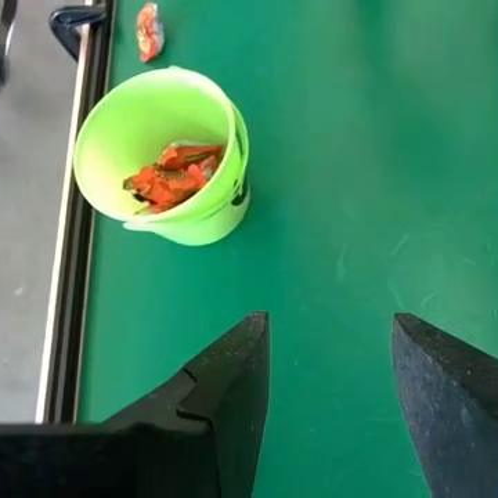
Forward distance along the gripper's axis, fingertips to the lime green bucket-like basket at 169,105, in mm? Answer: 358mm or so.
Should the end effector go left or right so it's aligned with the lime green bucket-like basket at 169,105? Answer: I'd say left.
